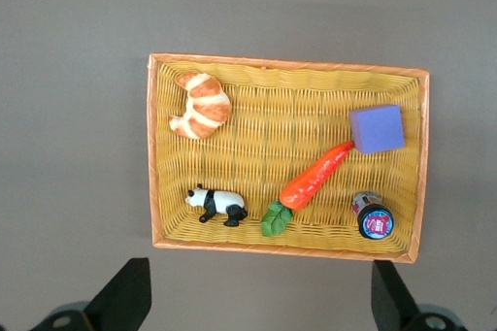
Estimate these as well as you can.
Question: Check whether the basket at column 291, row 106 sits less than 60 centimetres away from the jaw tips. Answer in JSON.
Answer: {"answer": true}

